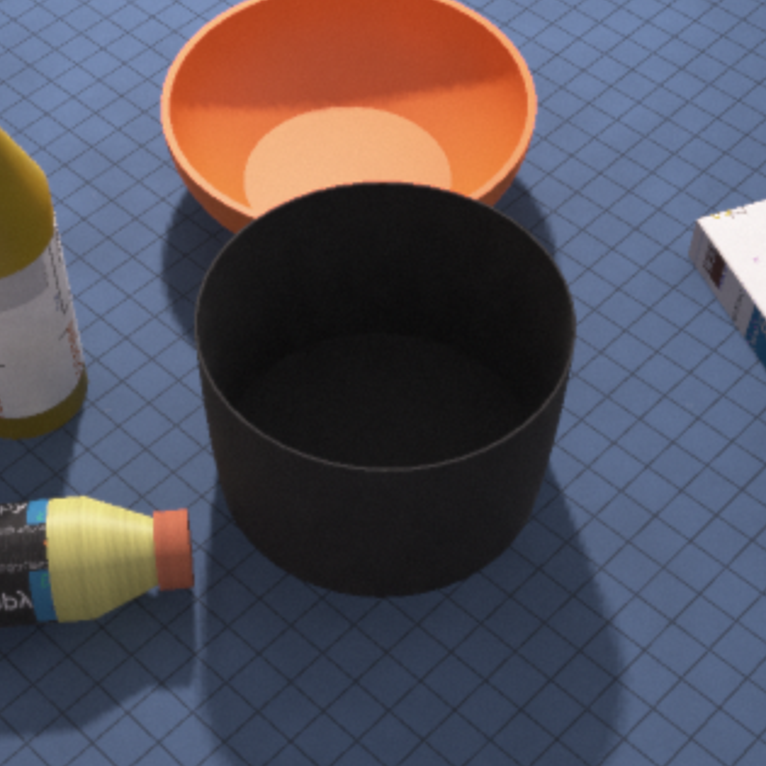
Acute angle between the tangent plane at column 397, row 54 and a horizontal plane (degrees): 52 deg
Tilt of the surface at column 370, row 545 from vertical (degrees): 2 deg
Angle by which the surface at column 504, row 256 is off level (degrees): 89 deg
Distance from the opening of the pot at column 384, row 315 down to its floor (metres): 0.088 metres
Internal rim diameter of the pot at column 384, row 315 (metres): 0.139 metres
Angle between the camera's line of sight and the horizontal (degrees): 51 deg
